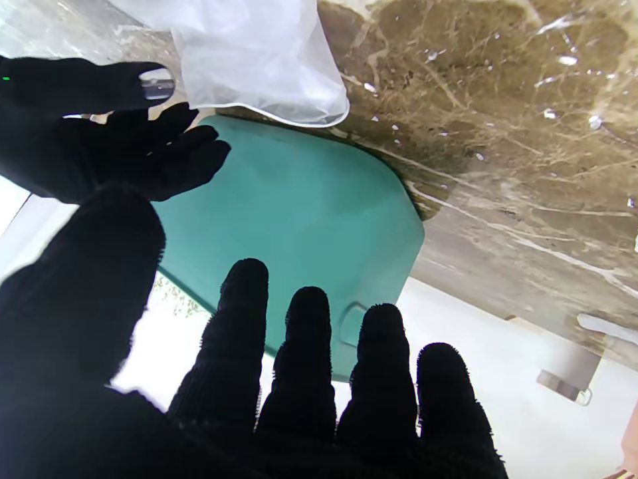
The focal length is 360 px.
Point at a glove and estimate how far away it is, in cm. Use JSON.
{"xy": [8, 98], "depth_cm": 16.6}
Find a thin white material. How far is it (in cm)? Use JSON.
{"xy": [259, 67], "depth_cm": 20.5}
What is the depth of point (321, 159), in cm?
25.8
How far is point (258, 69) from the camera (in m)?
0.207
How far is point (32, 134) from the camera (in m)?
0.185
